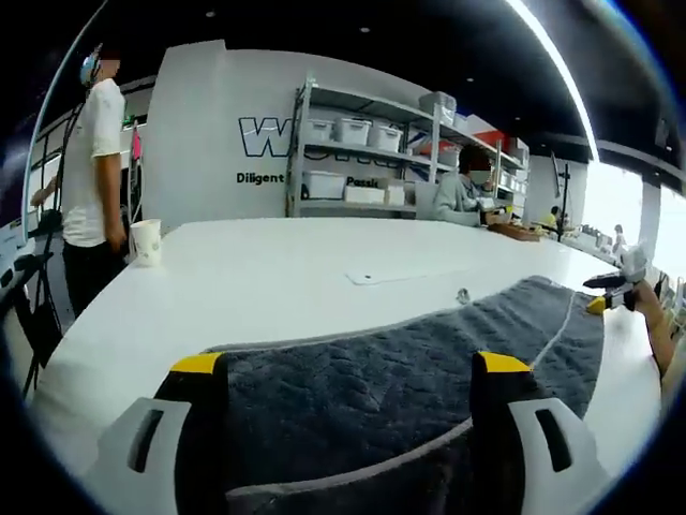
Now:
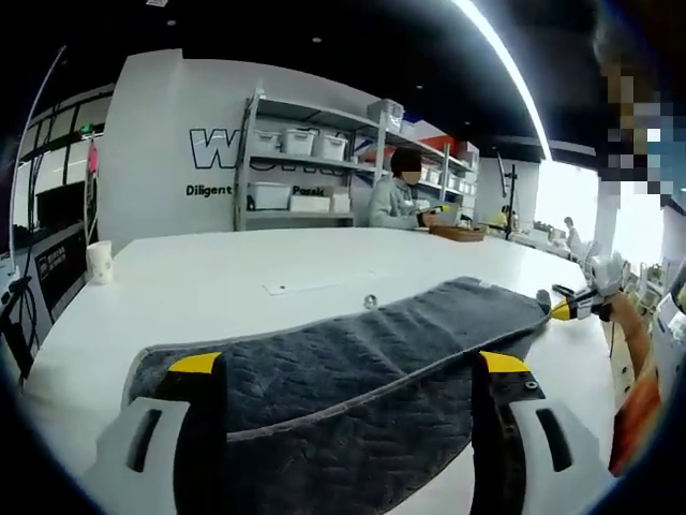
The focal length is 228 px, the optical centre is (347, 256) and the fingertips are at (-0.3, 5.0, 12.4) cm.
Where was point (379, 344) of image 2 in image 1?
[486, 343]
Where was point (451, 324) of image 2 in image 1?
[541, 323]
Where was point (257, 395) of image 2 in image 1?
[373, 409]
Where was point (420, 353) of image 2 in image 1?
[524, 352]
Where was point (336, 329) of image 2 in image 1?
[442, 326]
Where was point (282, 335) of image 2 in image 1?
[384, 332]
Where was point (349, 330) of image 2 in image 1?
[458, 327]
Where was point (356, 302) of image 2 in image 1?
[449, 295]
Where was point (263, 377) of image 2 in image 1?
[374, 385]
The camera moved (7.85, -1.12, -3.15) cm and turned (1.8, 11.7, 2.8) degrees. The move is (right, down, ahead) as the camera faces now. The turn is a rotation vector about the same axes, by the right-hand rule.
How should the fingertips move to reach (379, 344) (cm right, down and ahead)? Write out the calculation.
Match in image 1: (486, 343)
Lens distortion: too large to triangulate
Depth by eye ≈ 26.7 cm
Right of the camera ≈ 4.1 cm
Down from the camera ≈ 11.0 cm
From the fingertips = (right, down, depth) − fingertips = (4.1, 11.0, 26.7) − (-0.3, 5.0, 12.4) = (4.4, 6.0, 14.3) cm
Between the fingers? no
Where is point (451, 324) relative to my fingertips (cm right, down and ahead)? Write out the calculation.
Match in image 1: (541, 323)
Lens distortion: too large to triangulate
Depth by eye ≈ 32.1 cm
Right of the camera ≈ 16.5 cm
Down from the camera ≈ 10.7 cm
From the fingertips = (right, down, depth) − fingertips = (16.5, 10.7, 32.1) − (-0.3, 5.0, 12.4) = (16.8, 5.7, 19.7) cm
Between the fingers? no
